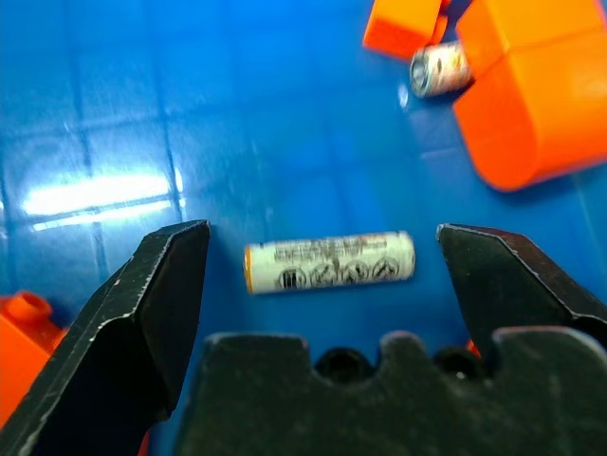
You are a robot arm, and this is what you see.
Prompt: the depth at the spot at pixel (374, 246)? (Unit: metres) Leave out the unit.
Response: 0.097

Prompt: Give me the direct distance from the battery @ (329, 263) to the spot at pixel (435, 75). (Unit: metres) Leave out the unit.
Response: 0.061

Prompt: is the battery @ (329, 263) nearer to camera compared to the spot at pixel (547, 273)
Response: no

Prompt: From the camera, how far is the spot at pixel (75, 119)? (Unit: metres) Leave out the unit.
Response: 0.111

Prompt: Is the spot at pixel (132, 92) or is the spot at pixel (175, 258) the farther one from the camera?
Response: spot at pixel (132, 92)

